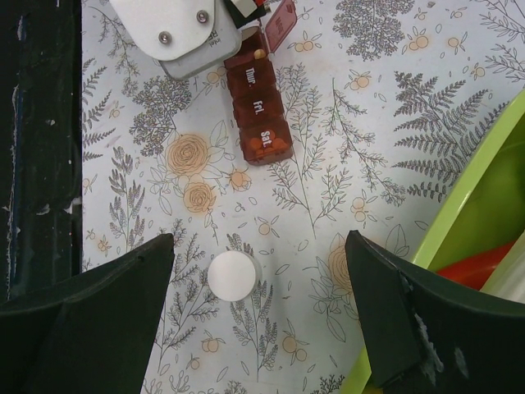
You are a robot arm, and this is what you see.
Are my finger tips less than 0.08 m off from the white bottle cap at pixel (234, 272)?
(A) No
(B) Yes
A

